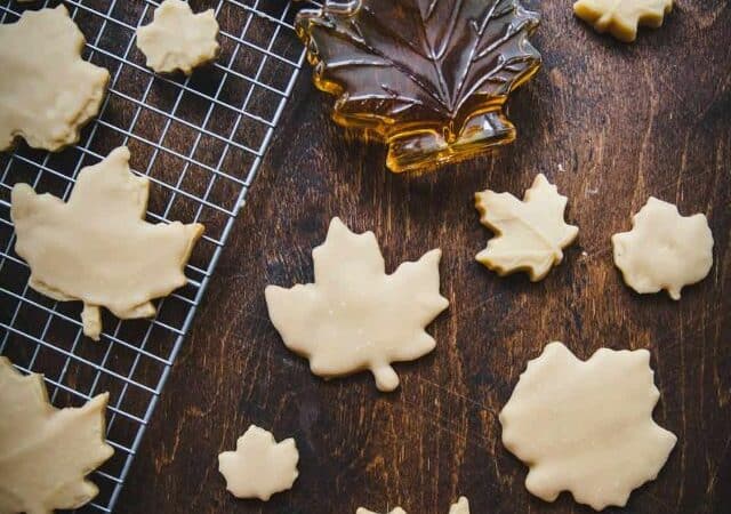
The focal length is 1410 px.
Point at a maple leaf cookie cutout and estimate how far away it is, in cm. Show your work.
Pixel: (102, 242)
Edges: (10, 208), (186, 279)
Span in the image = sqrt((186 - 10)^2 + (279 - 208)^2) = 190 px
Actual span ≈ 7.8 cm
Distance = focal length * actual span / span in the image = 1410 * 7.8 / 190 = 57.9 cm
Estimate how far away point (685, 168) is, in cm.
62.4
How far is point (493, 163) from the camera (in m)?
0.618
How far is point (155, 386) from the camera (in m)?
0.594
